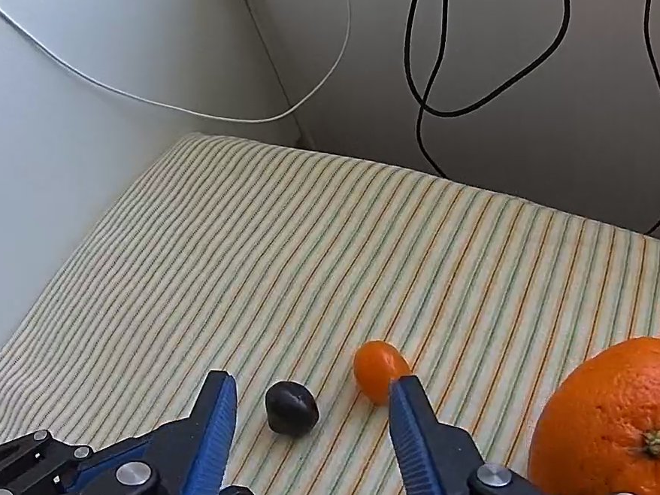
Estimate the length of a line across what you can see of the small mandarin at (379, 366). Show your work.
Actual span ≈ 2.5 cm
Endpoints: (360, 393), (394, 347)
Span in pixels = √((394 - 360)² + (393 - 347)²) = 57 px
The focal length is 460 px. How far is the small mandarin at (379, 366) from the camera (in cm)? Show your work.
Depth = focal length · actual span / span in pixels = 460 · 2.5 / 57 = 20.2 cm
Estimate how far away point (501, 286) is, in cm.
21.7
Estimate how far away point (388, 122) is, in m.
0.440
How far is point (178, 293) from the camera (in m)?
0.282
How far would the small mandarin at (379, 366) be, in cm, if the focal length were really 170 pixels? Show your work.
Depth = focal length · actual span / span in pixels = 170 · 2.5 / 57 = 7.5 cm
